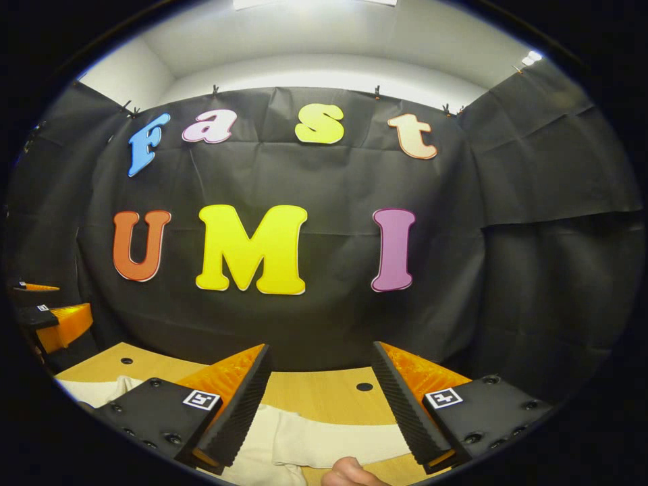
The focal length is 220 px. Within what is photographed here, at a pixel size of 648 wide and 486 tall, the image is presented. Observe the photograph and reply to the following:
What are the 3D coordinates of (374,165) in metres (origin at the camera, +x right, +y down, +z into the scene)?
(0.204, -0.355, 0.801)

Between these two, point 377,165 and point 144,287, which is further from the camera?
point 377,165

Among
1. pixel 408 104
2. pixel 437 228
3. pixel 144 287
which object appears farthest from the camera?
pixel 408 104

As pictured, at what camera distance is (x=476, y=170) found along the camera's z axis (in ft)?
2.63

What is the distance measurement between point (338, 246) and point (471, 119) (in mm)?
1099

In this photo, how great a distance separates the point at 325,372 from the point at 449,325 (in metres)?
0.53

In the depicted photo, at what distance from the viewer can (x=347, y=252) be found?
0.71m

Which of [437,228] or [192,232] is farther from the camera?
[437,228]

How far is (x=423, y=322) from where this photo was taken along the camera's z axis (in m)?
0.72

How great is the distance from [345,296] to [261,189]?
0.50 metres

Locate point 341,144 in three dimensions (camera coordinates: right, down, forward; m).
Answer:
(0.071, -0.462, 0.806)

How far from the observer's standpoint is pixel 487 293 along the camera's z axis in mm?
679

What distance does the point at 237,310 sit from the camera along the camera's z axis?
2.090 ft

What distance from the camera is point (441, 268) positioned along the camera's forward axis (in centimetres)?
75.4

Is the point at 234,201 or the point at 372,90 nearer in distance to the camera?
the point at 234,201

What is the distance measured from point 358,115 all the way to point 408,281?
86.5 cm

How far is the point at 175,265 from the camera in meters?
0.61

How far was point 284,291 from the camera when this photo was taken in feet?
2.19

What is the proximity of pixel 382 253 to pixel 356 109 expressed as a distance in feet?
2.59

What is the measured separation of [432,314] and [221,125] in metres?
1.22

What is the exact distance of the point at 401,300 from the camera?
2.382 feet

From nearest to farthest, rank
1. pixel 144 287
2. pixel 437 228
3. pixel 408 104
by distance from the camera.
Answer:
pixel 144 287 → pixel 437 228 → pixel 408 104

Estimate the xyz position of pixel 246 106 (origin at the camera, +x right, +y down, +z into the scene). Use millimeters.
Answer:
(-354, -720, 766)
